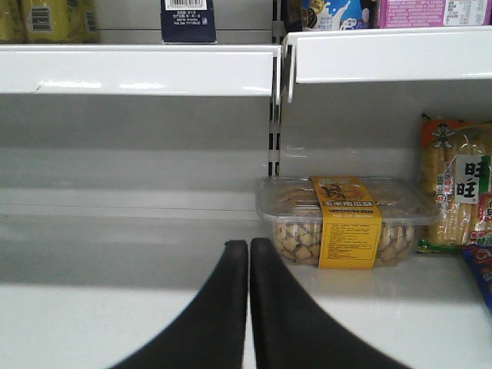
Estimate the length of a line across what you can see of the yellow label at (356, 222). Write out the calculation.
True size ≈ 7.0 cm
Opposite edges: (323, 222), (380, 222)
Apparent size = 380 − 323 = 57 px
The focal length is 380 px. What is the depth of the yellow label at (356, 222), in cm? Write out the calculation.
Distance = focal length × true size ÷ apparent size = 380 × 7.0 ÷ 57 = 46.7 cm
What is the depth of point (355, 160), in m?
0.615
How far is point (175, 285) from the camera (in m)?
0.494
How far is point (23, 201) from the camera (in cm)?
68.4
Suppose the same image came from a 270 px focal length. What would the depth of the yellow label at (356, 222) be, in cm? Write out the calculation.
Distance = focal length × true size ÷ apparent size = 270 × 7.0 ÷ 57 = 33.2 cm
